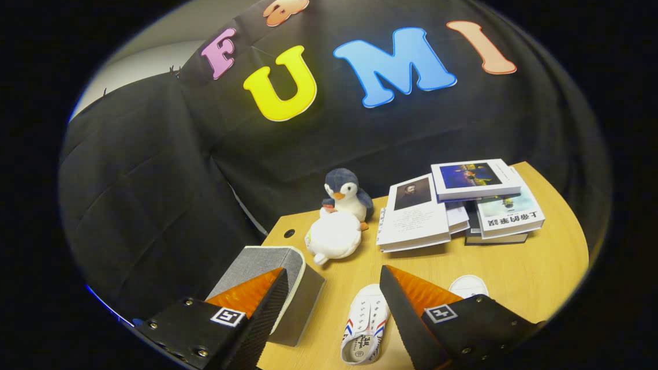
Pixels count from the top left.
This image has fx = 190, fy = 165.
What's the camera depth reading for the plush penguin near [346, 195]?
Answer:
From the lens, the plush penguin near [346, 195] is about 57.6 centimeters away.
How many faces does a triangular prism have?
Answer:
Five
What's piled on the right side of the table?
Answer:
Books
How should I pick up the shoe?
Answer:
Grip it gently by its sides
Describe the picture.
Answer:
A gripper reaches over a wooden table holding plush toys, books, a shoe and a grey boxy object, with colorful letters on a black cloth behind.
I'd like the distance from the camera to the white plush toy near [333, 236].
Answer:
Seen from the camera, the white plush toy near [333, 236] lies at a depth of 53.2 centimeters.
